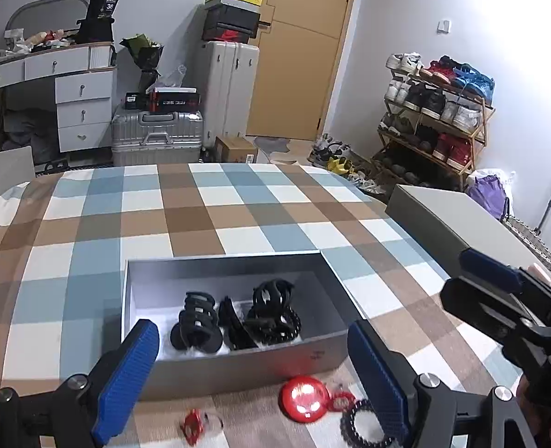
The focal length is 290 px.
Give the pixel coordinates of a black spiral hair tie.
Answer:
[363,426]

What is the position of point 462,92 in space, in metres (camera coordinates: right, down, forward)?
(0.959, -0.690, 1.110)

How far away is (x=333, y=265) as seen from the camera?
370 mm

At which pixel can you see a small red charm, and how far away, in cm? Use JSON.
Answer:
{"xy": [193, 426], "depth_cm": 15.2}

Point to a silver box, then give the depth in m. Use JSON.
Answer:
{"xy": [252, 361], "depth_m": 0.175}

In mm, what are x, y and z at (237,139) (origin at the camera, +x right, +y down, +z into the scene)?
(-220, -503, 1629)

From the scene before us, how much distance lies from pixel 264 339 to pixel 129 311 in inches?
4.72

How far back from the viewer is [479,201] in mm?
1150

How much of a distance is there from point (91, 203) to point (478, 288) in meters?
0.46

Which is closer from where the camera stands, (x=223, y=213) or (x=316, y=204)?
(x=223, y=213)

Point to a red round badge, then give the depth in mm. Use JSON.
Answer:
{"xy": [305, 398], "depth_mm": 199}

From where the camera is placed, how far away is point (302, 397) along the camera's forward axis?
199mm

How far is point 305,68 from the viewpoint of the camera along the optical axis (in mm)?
2141

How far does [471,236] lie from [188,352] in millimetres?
519

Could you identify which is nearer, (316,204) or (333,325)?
(333,325)

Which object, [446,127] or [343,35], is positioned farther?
[343,35]

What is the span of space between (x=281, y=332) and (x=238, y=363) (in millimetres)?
71

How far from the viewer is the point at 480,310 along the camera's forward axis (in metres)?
0.10

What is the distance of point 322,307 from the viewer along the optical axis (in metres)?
0.26

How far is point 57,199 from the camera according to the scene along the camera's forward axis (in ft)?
1.18

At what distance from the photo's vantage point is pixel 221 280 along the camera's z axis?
0.26 meters
